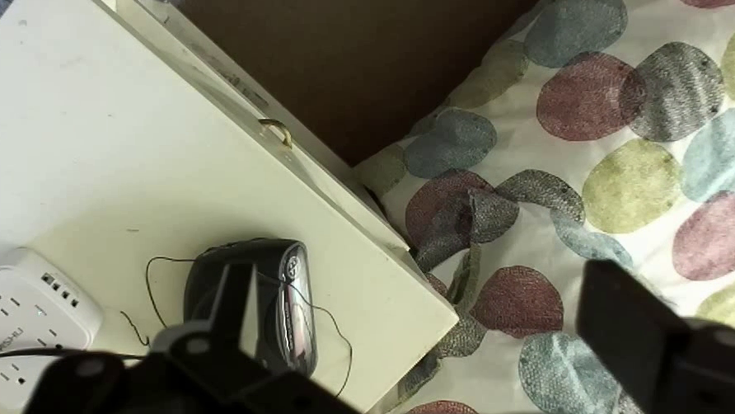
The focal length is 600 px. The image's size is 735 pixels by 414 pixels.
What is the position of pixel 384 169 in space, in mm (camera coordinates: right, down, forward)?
(25, -60, 980)

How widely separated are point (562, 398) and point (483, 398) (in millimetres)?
81

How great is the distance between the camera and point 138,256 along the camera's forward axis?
50.0cm

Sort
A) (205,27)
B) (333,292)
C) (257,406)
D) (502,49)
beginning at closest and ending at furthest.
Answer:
(257,406)
(333,292)
(502,49)
(205,27)

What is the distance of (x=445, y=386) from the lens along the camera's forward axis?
0.68m

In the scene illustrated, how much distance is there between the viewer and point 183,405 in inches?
4.32

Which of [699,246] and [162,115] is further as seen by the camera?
[699,246]

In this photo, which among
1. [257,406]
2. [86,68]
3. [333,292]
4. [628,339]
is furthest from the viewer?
[333,292]

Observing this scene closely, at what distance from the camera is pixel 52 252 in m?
0.49

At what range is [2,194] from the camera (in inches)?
18.44

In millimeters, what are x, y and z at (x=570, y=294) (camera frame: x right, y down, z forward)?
(246, 108, 768)

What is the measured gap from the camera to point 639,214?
866mm

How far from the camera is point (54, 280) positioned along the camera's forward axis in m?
0.47

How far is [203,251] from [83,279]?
10.5 centimetres

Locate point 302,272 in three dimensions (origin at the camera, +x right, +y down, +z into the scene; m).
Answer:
(-0.055, 0.055, 0.503)

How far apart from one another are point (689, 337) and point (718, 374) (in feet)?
0.08

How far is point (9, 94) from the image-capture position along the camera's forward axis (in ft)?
1.47

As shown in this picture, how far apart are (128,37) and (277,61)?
2.228 ft

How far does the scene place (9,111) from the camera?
45.1 centimetres

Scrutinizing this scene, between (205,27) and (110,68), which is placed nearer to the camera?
(110,68)

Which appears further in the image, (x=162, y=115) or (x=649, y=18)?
(x=649, y=18)

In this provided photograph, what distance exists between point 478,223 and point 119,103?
52.3 cm

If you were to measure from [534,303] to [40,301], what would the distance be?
0.55 meters
